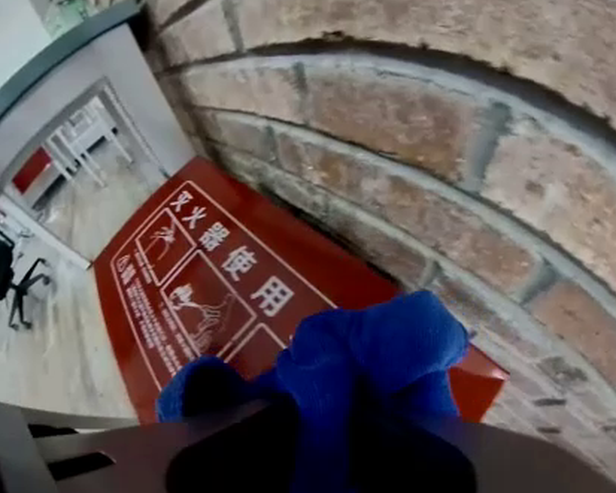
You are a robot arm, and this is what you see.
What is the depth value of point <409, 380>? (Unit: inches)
3.0 in.

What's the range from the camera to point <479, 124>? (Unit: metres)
0.084 m.

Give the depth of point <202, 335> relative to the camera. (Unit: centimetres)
13.8 cm.

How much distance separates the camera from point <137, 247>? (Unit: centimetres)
20.6 cm.

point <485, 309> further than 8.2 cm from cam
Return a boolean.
True

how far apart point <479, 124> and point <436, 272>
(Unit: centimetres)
12.2 cm.

